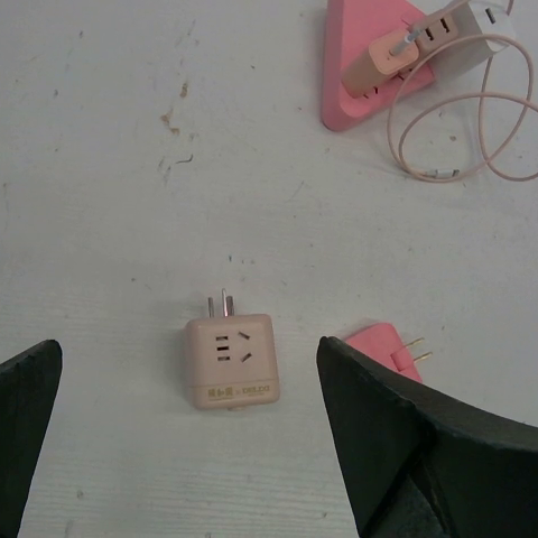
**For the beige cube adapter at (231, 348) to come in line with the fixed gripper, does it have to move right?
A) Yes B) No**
B) No

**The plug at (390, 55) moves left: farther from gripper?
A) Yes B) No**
B) No

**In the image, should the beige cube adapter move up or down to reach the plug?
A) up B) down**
A) up

